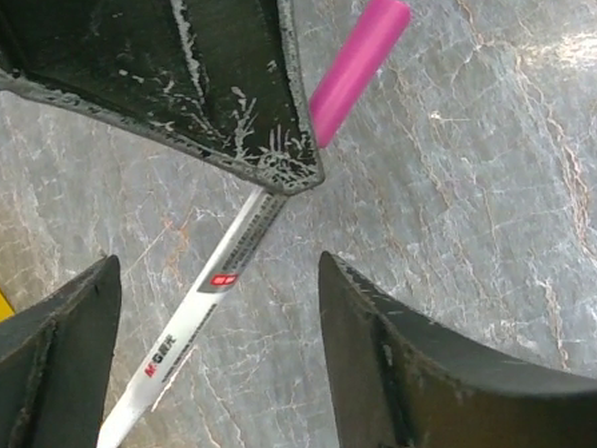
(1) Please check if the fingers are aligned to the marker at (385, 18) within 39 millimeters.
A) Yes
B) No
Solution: B
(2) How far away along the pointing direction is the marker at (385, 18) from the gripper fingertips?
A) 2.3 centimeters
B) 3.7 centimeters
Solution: B
